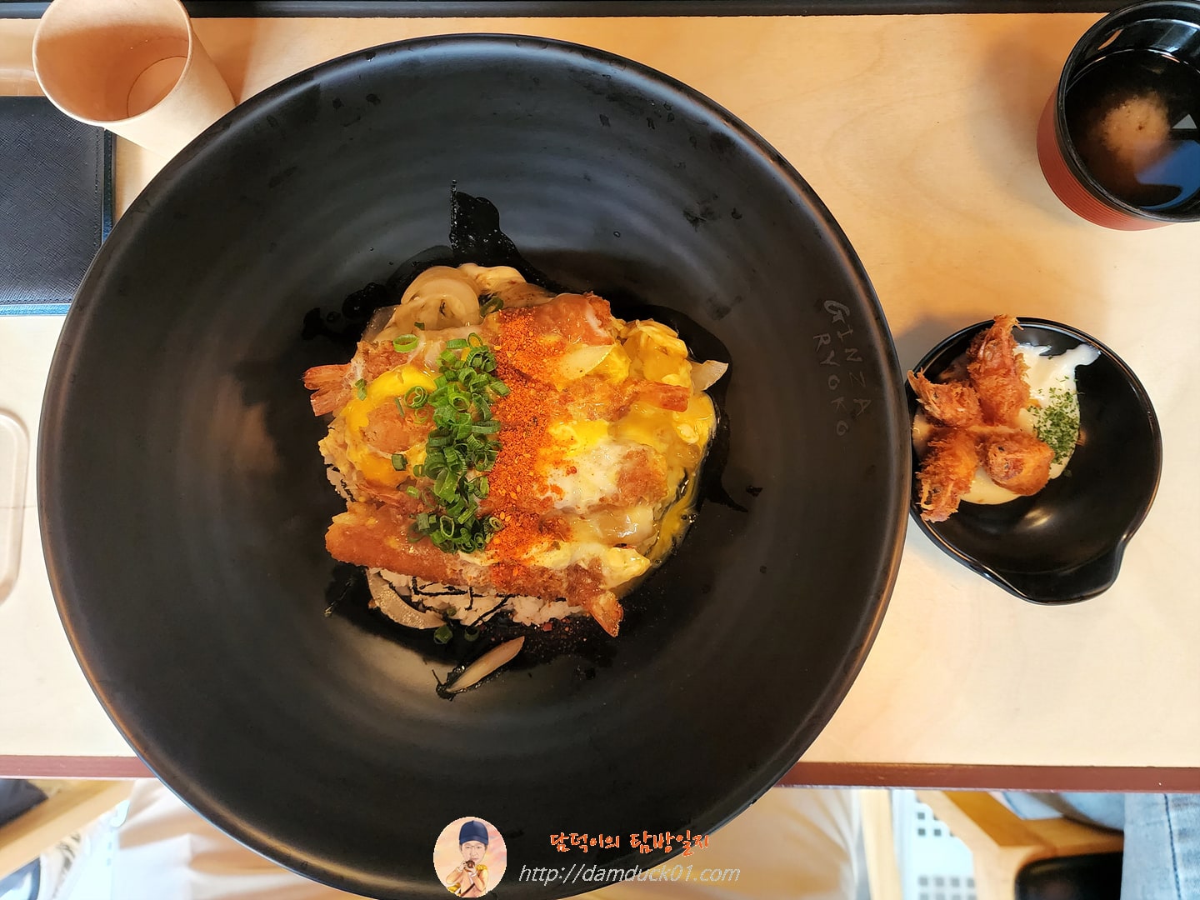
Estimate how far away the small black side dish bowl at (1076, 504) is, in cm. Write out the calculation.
Edge pixels: (1037, 318), (1037, 604)
Actual span ≈ 14.1 cm
Span in the image = 604 − 318 = 286 px
Focal length ≈ 800 px
Distance from the camera = focal length × actual span / span in the image = 800 × 14.1 / 286 = 39.4 cm
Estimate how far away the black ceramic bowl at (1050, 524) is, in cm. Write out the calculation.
Edge pixels: (1037, 318), (1037, 603)
Actual span ≈ 14.0 cm
Span in the image = 603 − 318 = 285 px
Distance from the camera = focal length × actual span / span in the image = 800 × 14.0 / 285 = 39.3 cm
